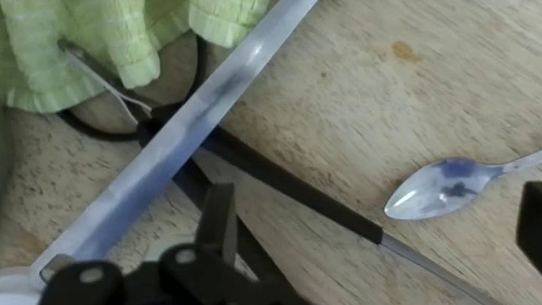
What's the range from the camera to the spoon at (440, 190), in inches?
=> 9.9
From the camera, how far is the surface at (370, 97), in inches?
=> 10.1
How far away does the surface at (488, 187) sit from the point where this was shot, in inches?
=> 10.2
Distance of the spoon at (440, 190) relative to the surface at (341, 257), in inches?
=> 2.4
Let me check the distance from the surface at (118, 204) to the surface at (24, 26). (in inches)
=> 3.6
